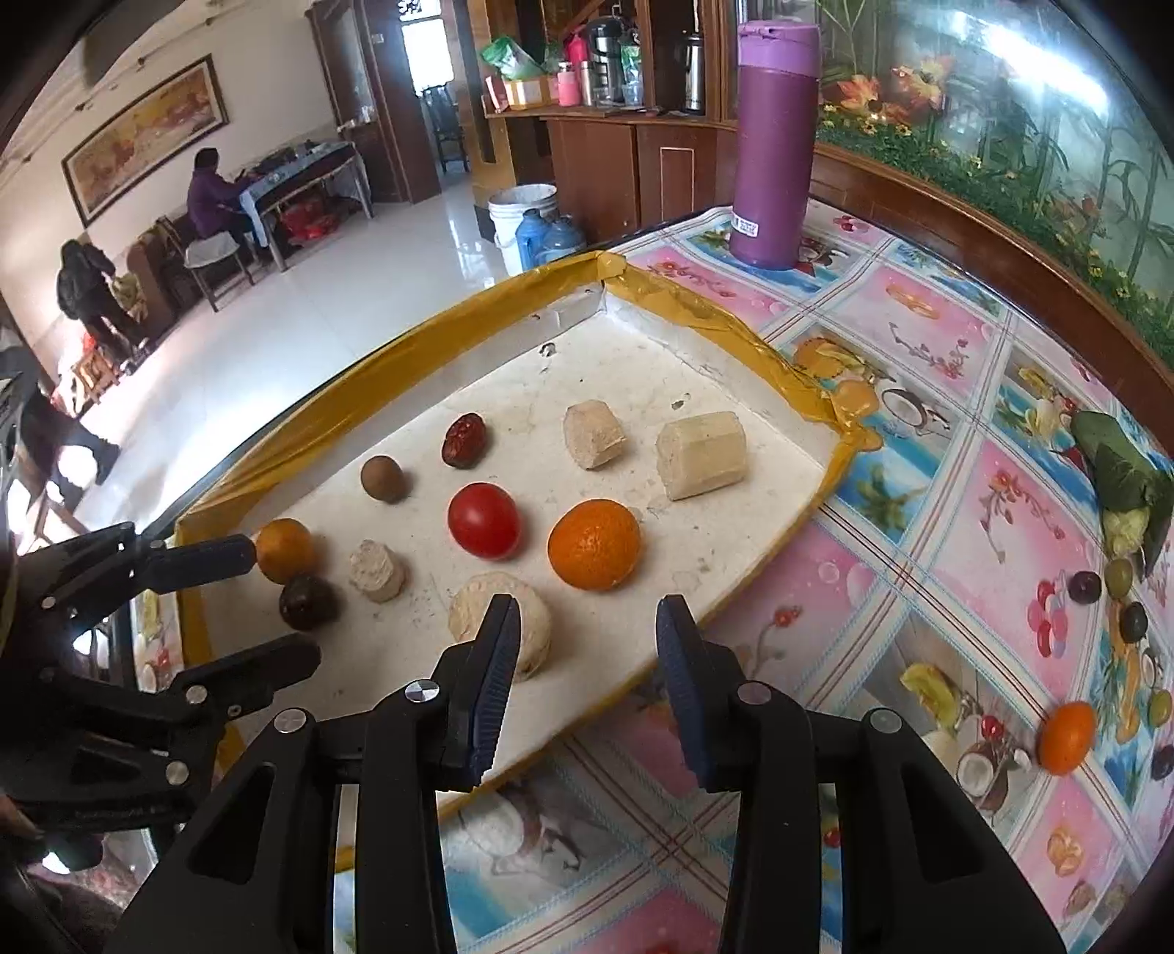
Q: Compared with the orange at <593, 548>, is the purple tumbler at <776, 200> further right or left in the photo?
A) right
B) left
A: A)
Q: would the purple tumbler at <776, 200> travel farther from the camera or closer to it on its way to the pale beige chunk at <698, 452>?
A) closer
B) farther
A: A)
Q: Is the orange at <593, 548> too wide to be grasped by fingers that can open only to 7.7 cm?
A) No
B) Yes
A: A)
Q: Relative to the camera, is the orange at <593, 548> closer or farther than the purple tumbler at <776, 200>?
A) farther
B) closer
A: B)
Q: Which direction in the image, down or up, should the purple tumbler at <776, 200> be moved toward the orange at <593, 548>?
A) up
B) down
A: B)
Q: vertically in the picture, does the purple tumbler at <776, 200> go down or up to reach the pale beige chunk at <698, 452>?
A) down
B) up
A: A)
